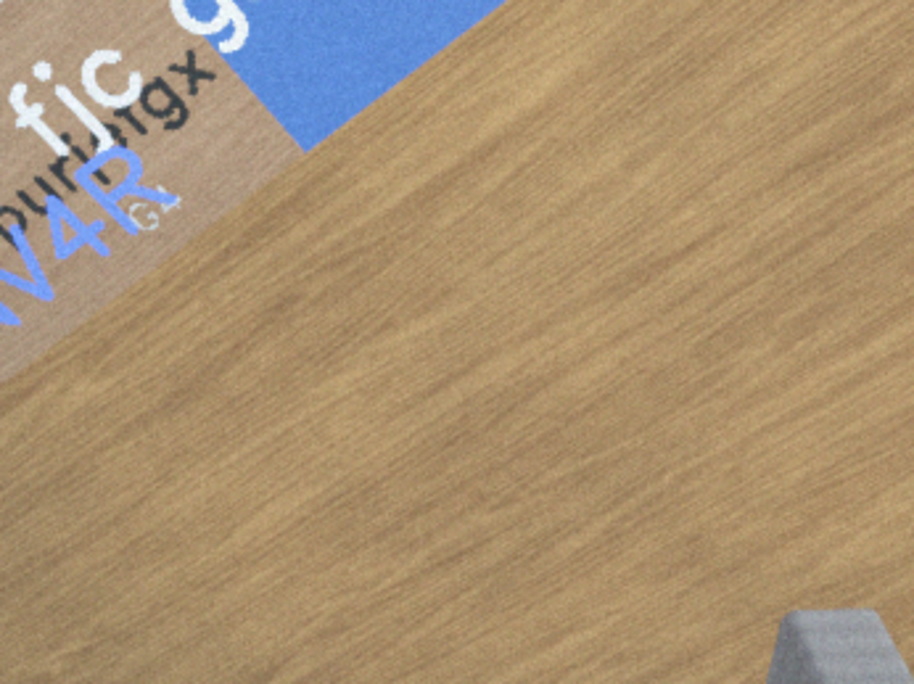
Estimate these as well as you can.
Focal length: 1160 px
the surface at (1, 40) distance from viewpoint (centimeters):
36.3
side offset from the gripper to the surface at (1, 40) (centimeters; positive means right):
-10.3
